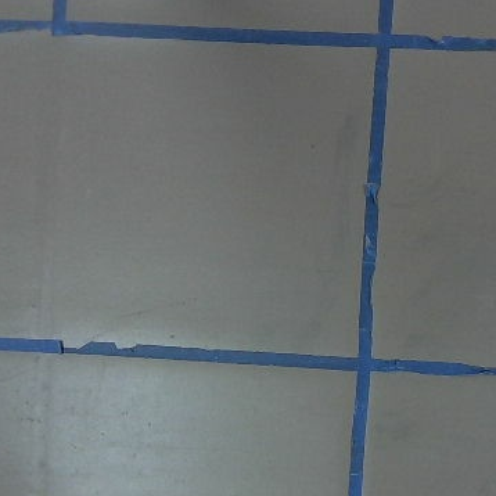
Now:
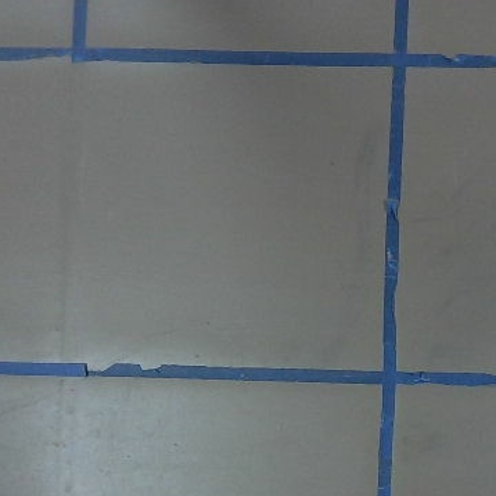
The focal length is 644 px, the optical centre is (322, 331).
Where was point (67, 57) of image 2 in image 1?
[47, 30]
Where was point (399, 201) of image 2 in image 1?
[379, 186]
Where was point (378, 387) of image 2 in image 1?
[354, 373]
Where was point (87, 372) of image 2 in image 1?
[63, 349]
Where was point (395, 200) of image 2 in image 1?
[375, 184]
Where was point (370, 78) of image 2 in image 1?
[353, 59]
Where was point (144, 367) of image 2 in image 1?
[120, 346]
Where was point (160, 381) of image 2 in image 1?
[134, 360]
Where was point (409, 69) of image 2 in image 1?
[393, 51]
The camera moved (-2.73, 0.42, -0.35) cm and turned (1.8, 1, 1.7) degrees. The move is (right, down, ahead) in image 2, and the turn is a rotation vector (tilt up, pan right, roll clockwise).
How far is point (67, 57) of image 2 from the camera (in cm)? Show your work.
Match in image 1: (47, 30)
Lens distortion: small
Without the rotation = (47, 30) rotated by (-1.8, -1, -1.7) degrees = (29, 60)
Shift in x = 29 − 67 = -38 px
Pixels from centre = 29 − 322 = -293 px
Depth = (focal length × move right − pixels from centre × move ahead) ÷ shift = (644 × (-2.73) − (-293) × (-0.35)) ÷ (-38) = (-1758.12 − 102.55) ÷ (-38) = -1860.67 ÷ (-38) = 49.0 cm
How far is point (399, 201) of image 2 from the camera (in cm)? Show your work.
Match in image 1: (379, 186)
Lens distortion: small
Without the rotation = (379, 186) rotated by (-1.8, -1, -1.7) degrees = (363, 206)
Shift in x = 363 − 399 = -36 px
Pixels from centre = 363 − 322 = 41 px
Depth = (focal length × move right − pixels from centre × move ahead) ÷ shift = (644 × (-2.73) − 41 × (-0.35)) ÷ (-36) = (-1758.12 − (-14.35)) ÷ (-36) = -1743.77 ÷ (-36) = 48.4 cm
